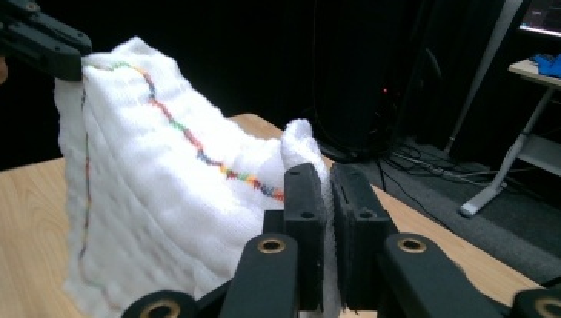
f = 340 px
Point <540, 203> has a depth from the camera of 1826 millimeters.
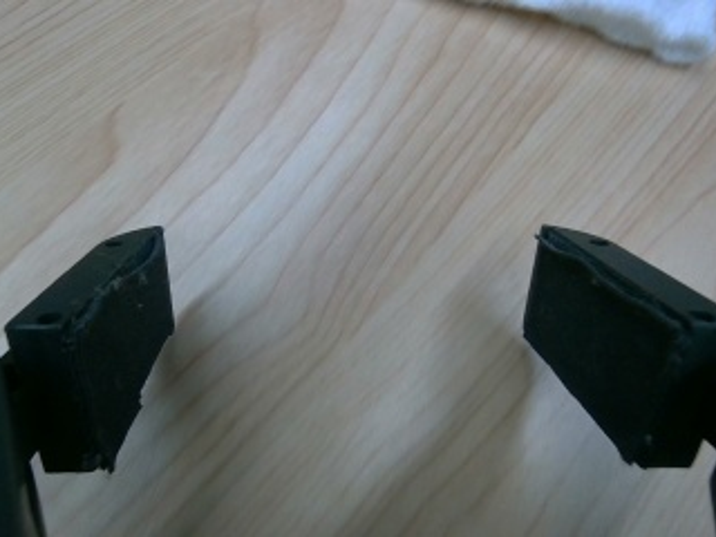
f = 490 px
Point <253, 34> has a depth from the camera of 137 millimeters.
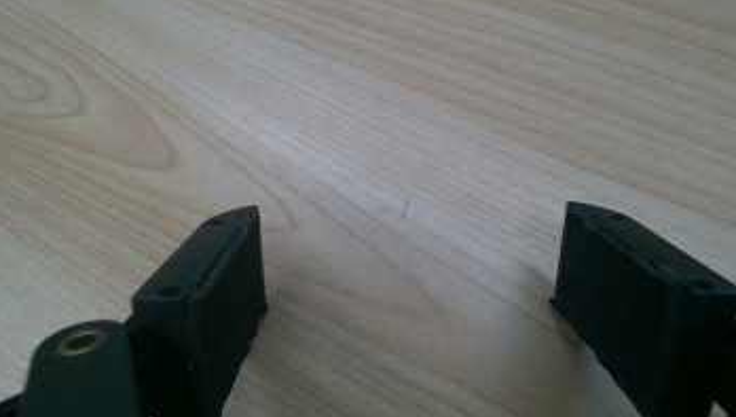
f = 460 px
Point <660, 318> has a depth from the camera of 64 millimeters.
